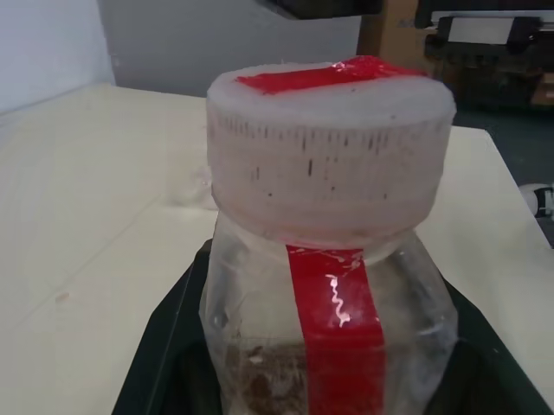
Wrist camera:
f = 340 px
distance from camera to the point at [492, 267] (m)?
0.303
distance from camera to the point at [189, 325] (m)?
0.062
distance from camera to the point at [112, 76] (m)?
0.830
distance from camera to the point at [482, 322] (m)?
0.068
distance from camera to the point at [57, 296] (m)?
0.267
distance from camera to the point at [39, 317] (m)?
0.251
